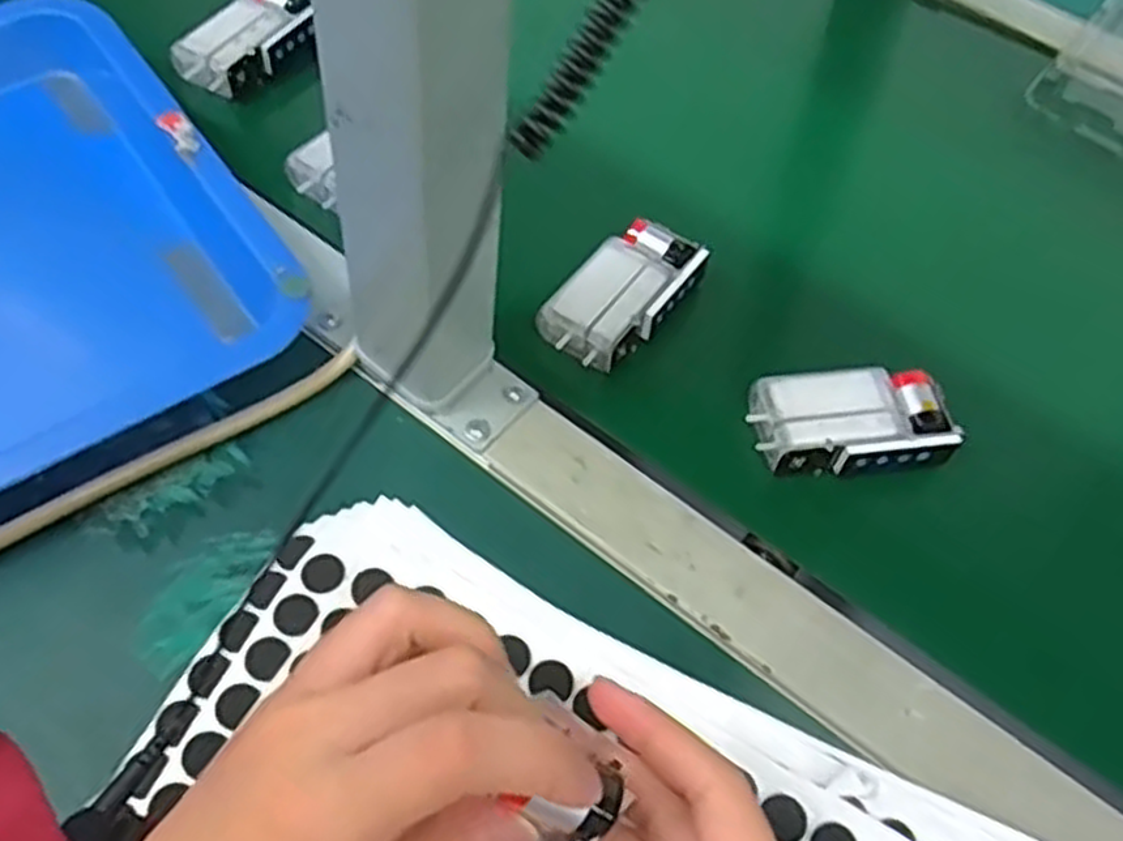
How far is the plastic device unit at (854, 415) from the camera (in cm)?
38.8
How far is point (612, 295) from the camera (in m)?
0.410
